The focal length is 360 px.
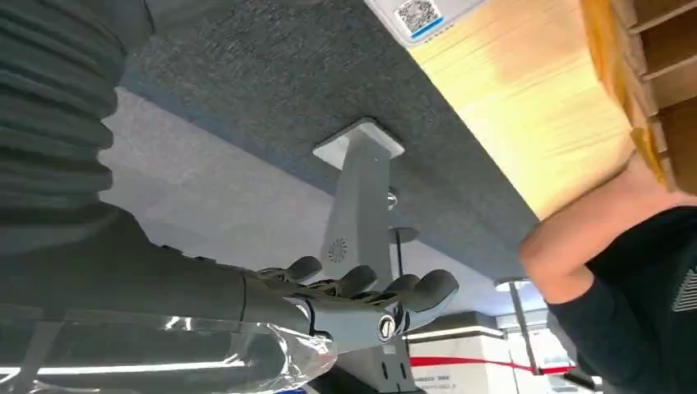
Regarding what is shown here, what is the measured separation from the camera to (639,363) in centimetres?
62.0

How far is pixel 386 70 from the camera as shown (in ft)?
4.037

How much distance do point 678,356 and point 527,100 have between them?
62.5 cm

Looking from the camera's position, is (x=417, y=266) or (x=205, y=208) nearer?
(x=205, y=208)

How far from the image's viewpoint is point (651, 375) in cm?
62.3

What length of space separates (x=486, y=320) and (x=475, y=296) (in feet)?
3.398

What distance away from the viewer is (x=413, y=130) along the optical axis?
1516 millimetres

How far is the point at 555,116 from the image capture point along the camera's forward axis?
0.347 metres

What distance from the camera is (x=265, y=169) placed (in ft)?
5.677

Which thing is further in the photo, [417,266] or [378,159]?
[417,266]

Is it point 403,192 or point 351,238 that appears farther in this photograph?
point 403,192

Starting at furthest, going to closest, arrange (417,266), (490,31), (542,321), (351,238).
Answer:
1. (542,321)
2. (417,266)
3. (351,238)
4. (490,31)

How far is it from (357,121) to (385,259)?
554 millimetres

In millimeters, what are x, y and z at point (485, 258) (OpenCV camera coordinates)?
(1129, 492, 2967)

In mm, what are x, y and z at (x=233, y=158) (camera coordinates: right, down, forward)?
(-538, -188, 1642)

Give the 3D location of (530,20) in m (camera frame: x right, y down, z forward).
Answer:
(0.131, -0.131, 0.256)

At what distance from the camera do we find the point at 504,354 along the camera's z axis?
5.015 metres

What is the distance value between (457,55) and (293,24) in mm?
930

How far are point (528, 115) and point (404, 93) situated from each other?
3.397 ft

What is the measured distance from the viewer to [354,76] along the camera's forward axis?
49.34 inches

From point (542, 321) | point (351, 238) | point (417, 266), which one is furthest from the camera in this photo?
point (542, 321)

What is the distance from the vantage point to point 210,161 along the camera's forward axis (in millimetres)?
1653

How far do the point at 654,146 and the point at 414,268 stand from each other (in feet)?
10.079
